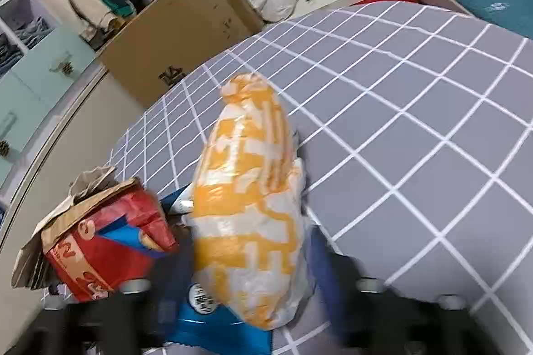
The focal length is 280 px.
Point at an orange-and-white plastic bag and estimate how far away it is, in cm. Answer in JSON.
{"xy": [248, 222], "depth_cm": 10.8}
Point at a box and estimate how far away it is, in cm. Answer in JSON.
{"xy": [190, 23], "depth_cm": 82.3}
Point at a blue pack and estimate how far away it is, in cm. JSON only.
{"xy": [205, 324], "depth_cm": 11.0}
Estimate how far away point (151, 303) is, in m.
0.070
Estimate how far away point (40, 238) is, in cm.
16.7
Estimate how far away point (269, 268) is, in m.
0.102
